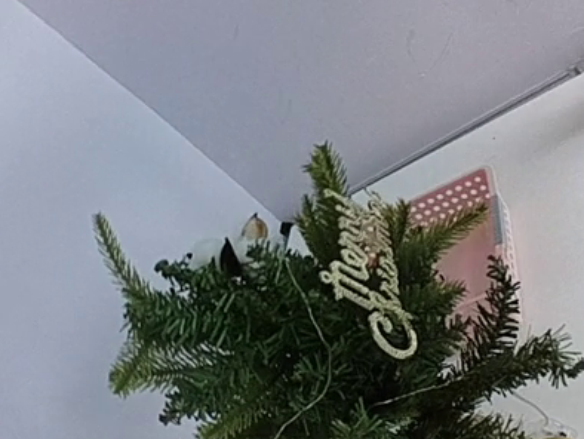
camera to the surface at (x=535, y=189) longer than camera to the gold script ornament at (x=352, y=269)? Yes.
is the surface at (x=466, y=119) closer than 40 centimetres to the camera No.
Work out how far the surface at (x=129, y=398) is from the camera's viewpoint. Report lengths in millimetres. 662 millimetres.
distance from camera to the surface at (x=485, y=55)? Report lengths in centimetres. 79.0 centimetres.
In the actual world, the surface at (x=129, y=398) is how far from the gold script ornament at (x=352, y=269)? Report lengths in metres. 0.527 metres.
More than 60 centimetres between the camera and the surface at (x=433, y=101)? Yes.
